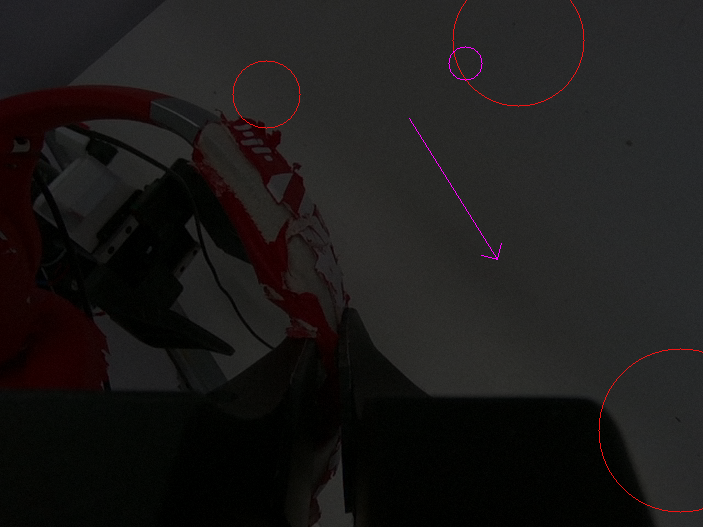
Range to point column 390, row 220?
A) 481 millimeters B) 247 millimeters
A
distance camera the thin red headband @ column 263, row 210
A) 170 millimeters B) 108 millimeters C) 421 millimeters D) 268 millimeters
B
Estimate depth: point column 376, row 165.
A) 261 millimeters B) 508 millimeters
B
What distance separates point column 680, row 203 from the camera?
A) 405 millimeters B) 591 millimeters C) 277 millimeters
A
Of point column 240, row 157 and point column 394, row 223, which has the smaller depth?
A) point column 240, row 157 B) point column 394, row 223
A
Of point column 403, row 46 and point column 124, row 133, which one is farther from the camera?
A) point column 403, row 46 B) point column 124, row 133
B
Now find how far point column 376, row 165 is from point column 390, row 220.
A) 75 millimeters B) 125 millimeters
A
